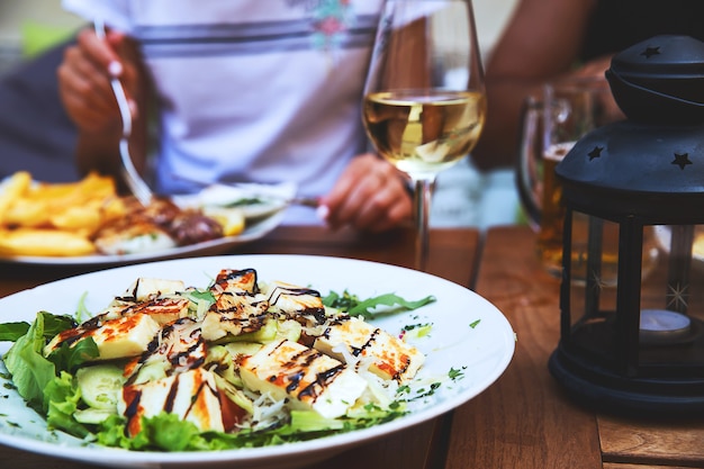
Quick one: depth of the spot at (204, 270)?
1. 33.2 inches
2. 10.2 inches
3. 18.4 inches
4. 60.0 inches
1. 33.2 inches
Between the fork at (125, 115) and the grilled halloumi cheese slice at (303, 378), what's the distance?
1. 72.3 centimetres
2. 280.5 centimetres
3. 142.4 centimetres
1. 72.3 centimetres
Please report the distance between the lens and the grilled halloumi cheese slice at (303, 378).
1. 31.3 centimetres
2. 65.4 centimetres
2. 65.4 centimetres
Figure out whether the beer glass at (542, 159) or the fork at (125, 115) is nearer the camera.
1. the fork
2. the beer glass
2. the beer glass
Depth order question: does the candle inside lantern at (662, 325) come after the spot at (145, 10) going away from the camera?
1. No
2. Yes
1. No
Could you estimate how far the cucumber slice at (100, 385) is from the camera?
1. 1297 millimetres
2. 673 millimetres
2. 673 millimetres
